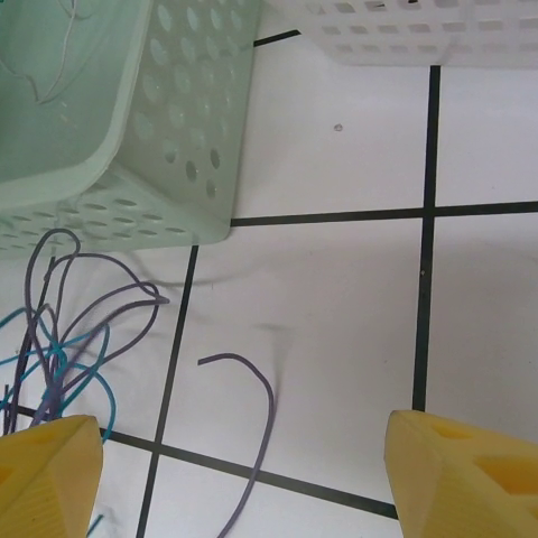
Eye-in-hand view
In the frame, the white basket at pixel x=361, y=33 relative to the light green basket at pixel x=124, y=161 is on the right.
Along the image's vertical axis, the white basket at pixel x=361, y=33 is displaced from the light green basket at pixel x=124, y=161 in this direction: up.
